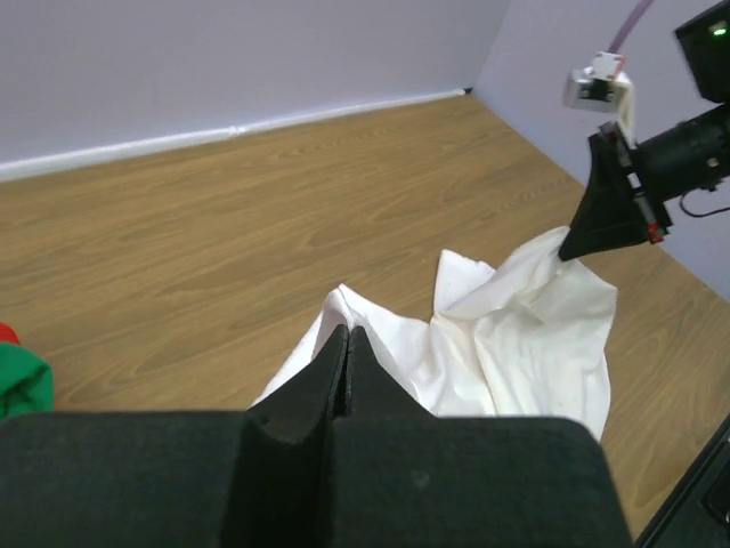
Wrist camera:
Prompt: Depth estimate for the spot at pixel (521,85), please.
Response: 90.3 cm

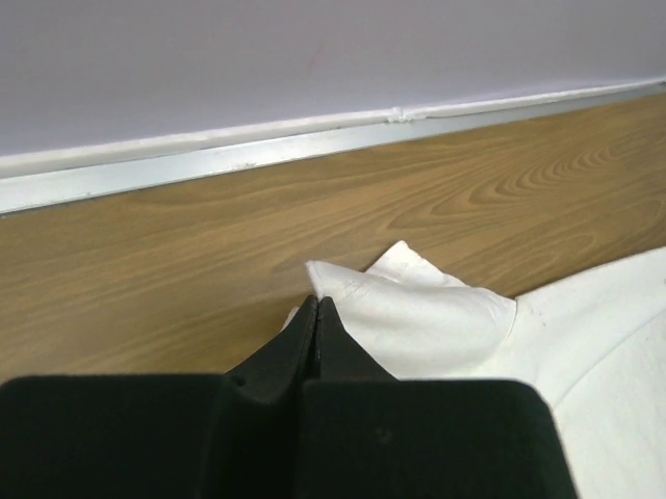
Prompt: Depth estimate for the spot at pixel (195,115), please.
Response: 25.5 cm

